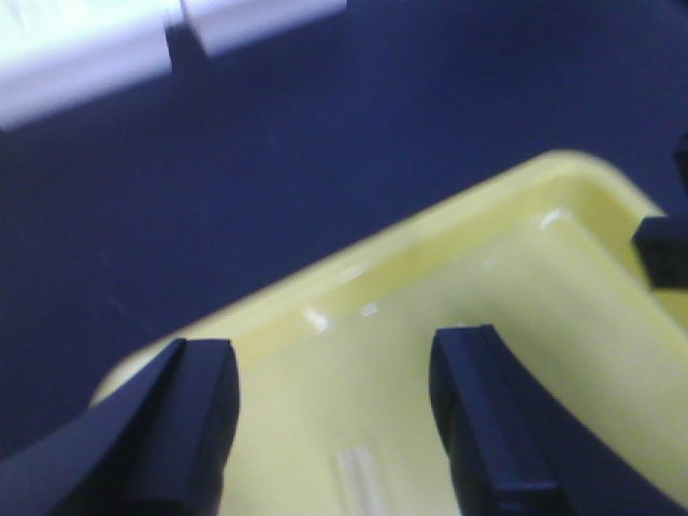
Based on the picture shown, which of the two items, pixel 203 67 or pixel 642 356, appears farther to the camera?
pixel 203 67

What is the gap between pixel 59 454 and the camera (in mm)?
69

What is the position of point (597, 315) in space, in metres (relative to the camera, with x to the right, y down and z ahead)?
(0.161, 0.048, 0.324)

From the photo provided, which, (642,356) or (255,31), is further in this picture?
(255,31)

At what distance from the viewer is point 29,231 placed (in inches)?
13.63

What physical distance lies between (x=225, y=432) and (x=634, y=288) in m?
0.307

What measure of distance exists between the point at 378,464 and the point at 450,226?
5.55 inches

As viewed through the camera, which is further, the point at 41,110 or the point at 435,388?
the point at 41,110

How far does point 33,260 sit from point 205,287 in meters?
0.111

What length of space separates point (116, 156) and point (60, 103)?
0.201 ft

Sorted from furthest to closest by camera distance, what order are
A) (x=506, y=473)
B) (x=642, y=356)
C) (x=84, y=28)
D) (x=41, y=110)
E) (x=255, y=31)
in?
(x=255, y=31) → (x=41, y=110) → (x=84, y=28) → (x=642, y=356) → (x=506, y=473)

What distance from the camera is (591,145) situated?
402 millimetres

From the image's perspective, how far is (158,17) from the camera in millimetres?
368

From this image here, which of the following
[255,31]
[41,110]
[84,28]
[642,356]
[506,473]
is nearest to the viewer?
[506,473]

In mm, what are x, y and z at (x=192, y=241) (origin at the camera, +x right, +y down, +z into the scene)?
(-89, 3, 343)

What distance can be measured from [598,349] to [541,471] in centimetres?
27.8

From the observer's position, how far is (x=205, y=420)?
8.5 cm

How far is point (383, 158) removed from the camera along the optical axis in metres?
0.388

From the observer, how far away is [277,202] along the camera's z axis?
36.2 cm

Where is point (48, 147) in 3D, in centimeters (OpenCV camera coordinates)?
(-20.3, -6.4, 38.5)

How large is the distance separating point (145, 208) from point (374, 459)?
0.216 m

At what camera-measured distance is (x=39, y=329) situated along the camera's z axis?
309 mm

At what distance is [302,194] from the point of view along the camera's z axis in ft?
1.204
